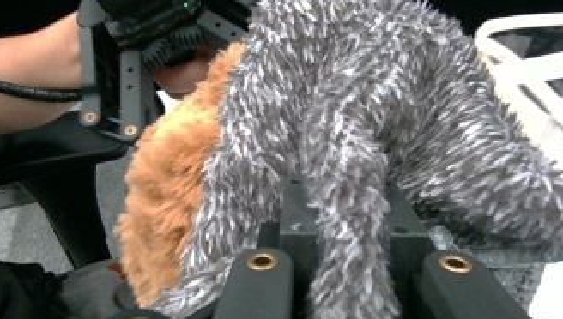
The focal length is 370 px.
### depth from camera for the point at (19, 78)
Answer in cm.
35.1

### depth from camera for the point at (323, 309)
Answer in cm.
6.8

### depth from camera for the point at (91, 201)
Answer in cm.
56.7

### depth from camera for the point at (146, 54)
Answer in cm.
21.0

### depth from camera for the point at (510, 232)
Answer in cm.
8.8

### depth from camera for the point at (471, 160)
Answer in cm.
9.0

